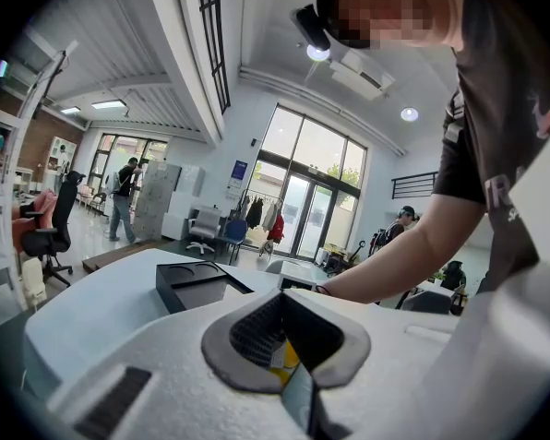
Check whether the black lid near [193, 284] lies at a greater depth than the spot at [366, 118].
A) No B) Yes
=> A)
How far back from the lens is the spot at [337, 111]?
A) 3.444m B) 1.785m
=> A)
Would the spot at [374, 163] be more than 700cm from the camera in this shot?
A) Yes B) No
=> B)
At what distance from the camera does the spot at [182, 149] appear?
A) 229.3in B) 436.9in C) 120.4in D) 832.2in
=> C)
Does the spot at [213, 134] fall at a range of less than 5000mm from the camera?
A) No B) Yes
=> B)
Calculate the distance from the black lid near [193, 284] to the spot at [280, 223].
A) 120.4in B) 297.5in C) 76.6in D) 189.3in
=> A)
